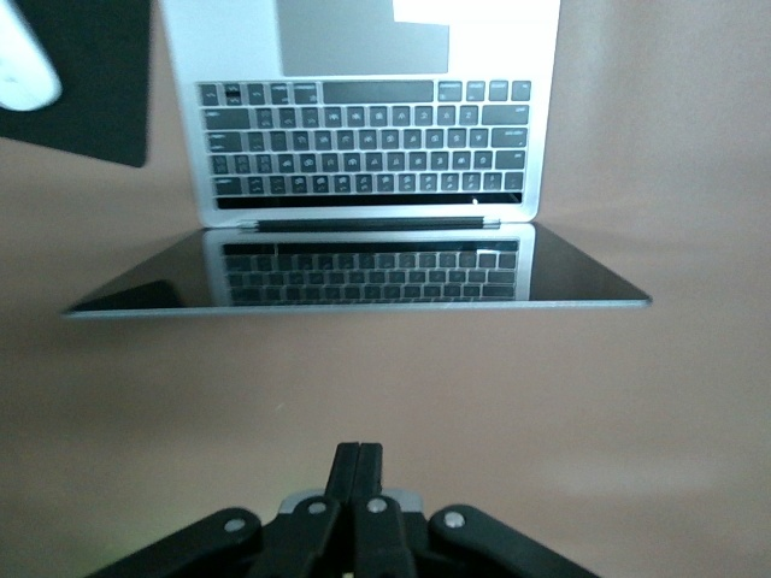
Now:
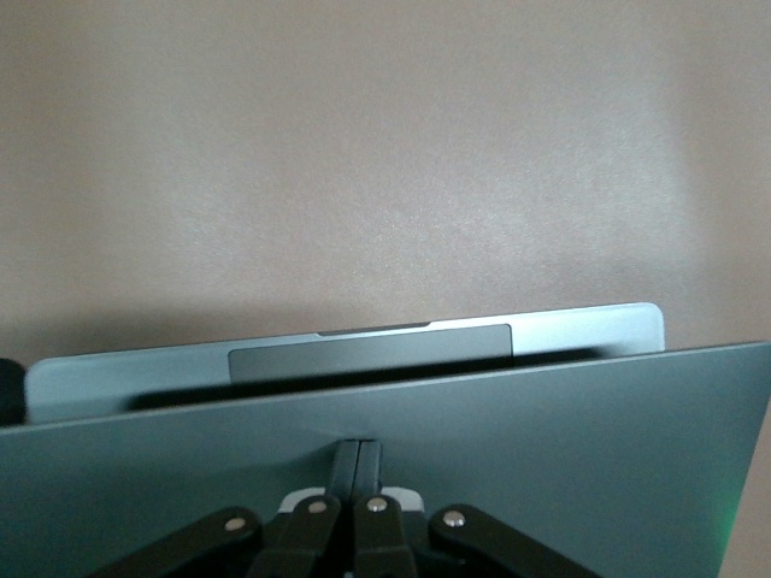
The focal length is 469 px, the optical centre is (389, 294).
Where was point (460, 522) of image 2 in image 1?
on the gripper
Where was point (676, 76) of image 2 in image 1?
out of view
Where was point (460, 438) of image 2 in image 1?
out of view
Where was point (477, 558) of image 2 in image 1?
on the gripper
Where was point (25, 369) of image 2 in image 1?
out of view
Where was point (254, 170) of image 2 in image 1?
out of view
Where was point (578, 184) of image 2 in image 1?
out of view
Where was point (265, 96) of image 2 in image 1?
out of view
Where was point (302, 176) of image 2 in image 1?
out of view
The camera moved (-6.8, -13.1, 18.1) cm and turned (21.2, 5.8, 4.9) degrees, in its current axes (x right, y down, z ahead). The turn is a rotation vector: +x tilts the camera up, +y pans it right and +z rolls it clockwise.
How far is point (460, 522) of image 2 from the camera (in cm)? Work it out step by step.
Same point in image 1: it moves with the camera, so can't triangulate
Estimated depth ≈ 10.8 cm
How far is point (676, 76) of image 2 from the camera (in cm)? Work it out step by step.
Same point in image 1: out of view, so can't triangulate
Estimated depth ≈ 24.9 cm
